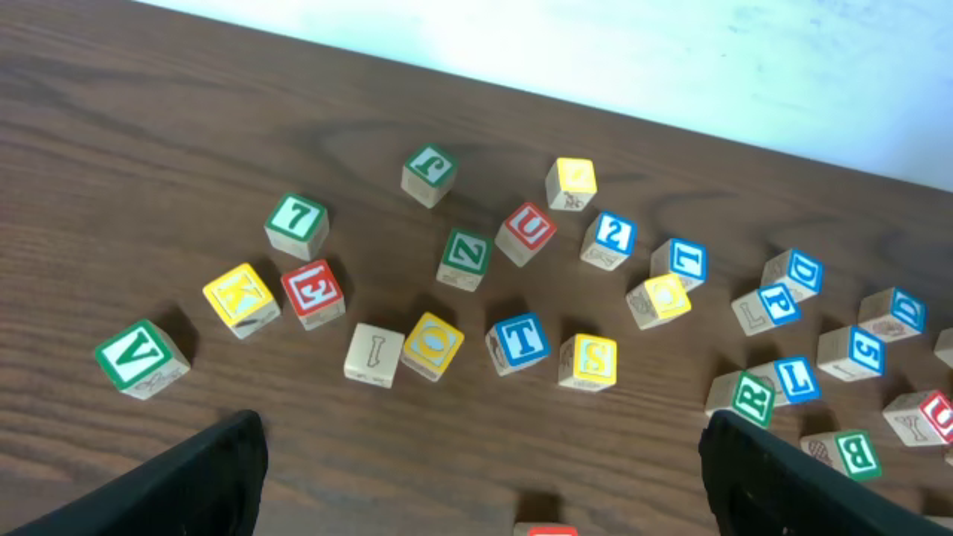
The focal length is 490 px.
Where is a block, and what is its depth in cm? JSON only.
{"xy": [143, 364], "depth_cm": 26.2}
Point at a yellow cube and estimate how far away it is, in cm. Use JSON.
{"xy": [432, 344], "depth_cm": 30.0}
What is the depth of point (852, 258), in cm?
44.5
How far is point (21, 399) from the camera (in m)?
0.269
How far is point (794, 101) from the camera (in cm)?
42.6
